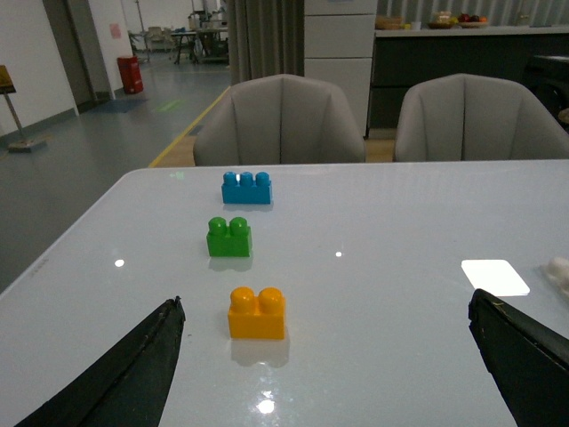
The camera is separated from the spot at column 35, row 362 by 40 centimeters.
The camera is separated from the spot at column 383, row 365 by 38 centimeters.
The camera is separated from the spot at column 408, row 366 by 38 centimeters.
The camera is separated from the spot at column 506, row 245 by 56 centimeters.
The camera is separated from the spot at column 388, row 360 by 39 centimeters.
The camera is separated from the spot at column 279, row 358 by 39 centimeters.
